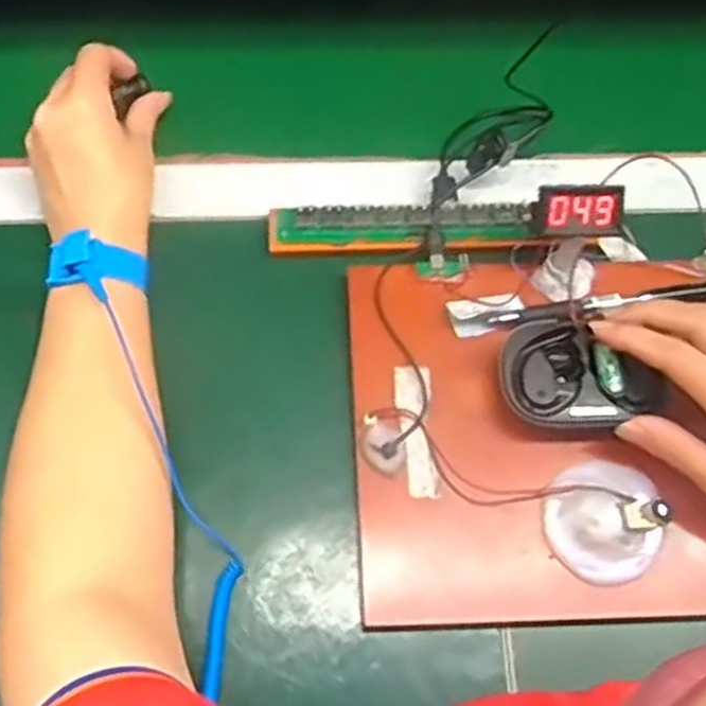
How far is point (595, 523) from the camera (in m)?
0.44
